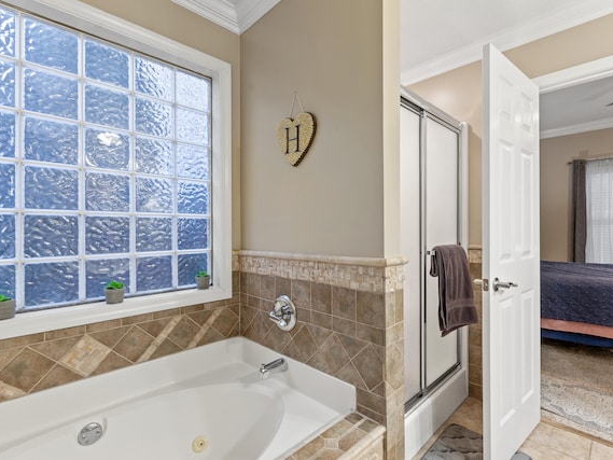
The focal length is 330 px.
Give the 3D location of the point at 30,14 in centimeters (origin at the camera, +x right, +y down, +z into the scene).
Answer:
(-116, -91, 141)

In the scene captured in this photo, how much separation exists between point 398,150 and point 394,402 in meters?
1.04

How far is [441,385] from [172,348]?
1.60 meters

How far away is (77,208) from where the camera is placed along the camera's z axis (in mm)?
1530

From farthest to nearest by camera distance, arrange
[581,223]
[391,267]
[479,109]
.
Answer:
[581,223], [479,109], [391,267]

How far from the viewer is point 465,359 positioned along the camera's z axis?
2.28 metres

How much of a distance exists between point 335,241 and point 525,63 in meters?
1.88

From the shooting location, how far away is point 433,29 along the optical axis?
2.13m

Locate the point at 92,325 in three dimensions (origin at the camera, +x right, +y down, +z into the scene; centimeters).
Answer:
(-96, 43, 149)

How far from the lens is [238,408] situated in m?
1.60

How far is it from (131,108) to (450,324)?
81.1 inches

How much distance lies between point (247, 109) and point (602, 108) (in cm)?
476

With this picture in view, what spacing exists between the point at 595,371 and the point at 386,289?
270 cm

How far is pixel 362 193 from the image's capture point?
1.35 metres

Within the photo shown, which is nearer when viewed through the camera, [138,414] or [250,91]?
[138,414]

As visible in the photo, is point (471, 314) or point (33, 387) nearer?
point (33, 387)

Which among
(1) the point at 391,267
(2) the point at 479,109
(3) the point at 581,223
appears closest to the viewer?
(1) the point at 391,267

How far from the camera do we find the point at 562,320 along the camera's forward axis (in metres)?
3.10

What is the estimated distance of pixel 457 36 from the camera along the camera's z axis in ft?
7.20

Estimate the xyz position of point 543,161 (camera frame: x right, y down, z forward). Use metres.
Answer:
(3.91, -1.14, 5.26)

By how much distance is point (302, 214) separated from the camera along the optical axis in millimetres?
1605

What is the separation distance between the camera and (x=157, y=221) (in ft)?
5.87

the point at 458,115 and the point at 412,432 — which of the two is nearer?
the point at 412,432
